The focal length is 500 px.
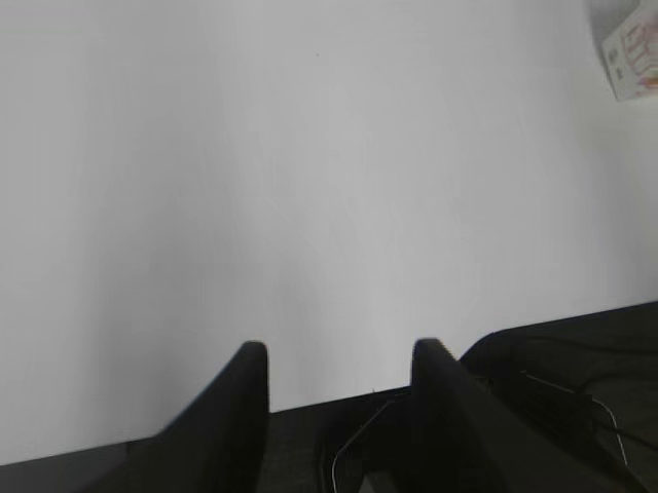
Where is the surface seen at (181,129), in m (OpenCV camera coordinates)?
(-0.115, -0.078, 0.395)

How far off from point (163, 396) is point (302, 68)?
26.9cm

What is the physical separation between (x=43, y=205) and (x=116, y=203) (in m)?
0.053

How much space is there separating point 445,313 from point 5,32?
0.411 m

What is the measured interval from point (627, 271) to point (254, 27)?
34.7 cm

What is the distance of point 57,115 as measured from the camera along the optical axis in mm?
395

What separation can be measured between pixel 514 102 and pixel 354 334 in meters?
0.225

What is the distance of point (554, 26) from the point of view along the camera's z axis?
1.397ft

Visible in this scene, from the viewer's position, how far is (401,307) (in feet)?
1.207

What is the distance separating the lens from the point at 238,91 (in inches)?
15.88

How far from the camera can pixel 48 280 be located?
0.366m

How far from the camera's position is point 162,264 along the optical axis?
37.1 cm

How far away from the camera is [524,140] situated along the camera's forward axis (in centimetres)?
40.1

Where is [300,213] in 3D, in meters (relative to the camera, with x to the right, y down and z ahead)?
(-0.021, -0.013, 0.382)

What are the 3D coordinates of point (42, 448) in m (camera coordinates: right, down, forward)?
(-0.192, 0.146, 0.341)

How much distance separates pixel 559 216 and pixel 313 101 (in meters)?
0.210

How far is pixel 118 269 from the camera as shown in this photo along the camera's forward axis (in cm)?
36.9

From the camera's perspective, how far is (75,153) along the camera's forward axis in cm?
38.8
